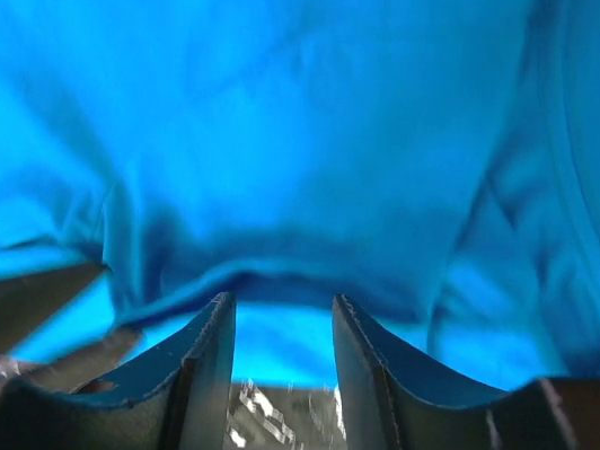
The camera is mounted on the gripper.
Would you say the spot at pixel (505,149) is behind the spot at pixel (211,118), depth-wise, from the camera's view?
a. No
b. Yes
Answer:
a
Distance of the spot at pixel (574,247) from the lens?
a. 0.14 metres
b. 0.02 metres
c. 0.08 metres
d. 0.04 metres
Answer:
a
Now find how far the spot at pixel (505,149) is from the spot at pixel (211,118).
a. 0.10 metres
b. 0.03 metres
c. 0.05 metres
d. 0.01 metres
Answer:
a
Compute the depth of the spot at pixel (131,104) in camera coordinates.
a. 0.18 metres
b. 0.33 metres
c. 0.05 metres
d. 0.10 metres
Answer:
a
Judging from the image, how far is the spot at pixel (363,152) from the spot at pixel (131,104)?
a. 0.10 metres
b. 0.05 metres
Answer:
a
